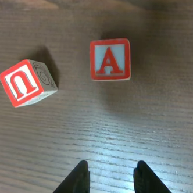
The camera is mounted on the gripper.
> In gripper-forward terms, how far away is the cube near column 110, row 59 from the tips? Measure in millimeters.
71 mm
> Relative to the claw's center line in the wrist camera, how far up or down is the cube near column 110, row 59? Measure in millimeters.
40 mm up
